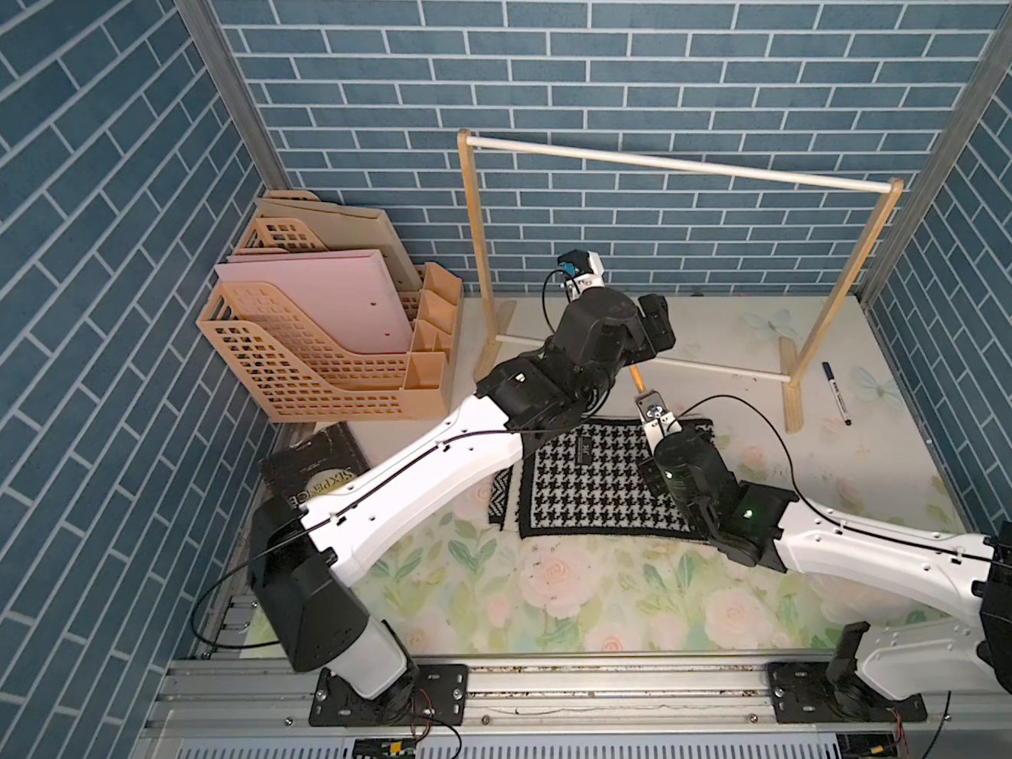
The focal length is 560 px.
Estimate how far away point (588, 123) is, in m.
0.963
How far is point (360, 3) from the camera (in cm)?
82.0
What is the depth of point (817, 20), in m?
0.838
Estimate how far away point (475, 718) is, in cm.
74.0
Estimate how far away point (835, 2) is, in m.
0.821
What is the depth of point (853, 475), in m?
0.979
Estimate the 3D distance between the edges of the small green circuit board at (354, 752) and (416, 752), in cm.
8.2
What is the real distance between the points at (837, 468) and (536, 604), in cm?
56.4
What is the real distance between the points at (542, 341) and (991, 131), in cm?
85.0
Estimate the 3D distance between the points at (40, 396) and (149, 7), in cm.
53.3
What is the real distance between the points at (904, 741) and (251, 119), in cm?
132.3
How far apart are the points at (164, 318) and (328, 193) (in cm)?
40.5
